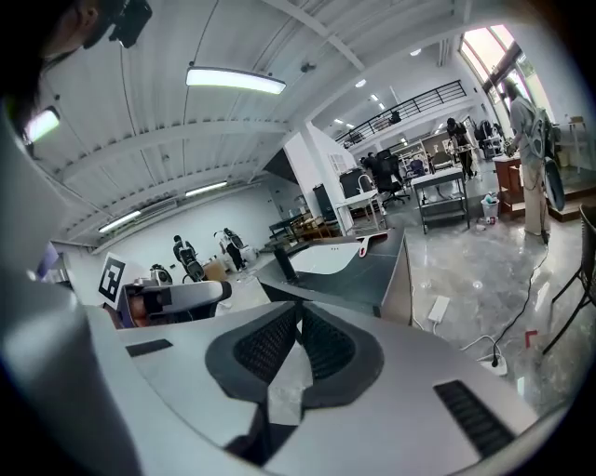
the point at (291, 238) camera depth = 3.89 meters
shallower of the point at (281, 209) and the point at (322, 226) = the point at (322, 226)
nearer to lens (the point at (269, 215) / the point at (301, 218)) = the point at (301, 218)
the point at (422, 217) distance from viewpoint = 1.67 meters
the point at (210, 251) distance from viewpoint = 4.18 meters
the point at (322, 226) distance from the point at (269, 215) = 2.92 meters
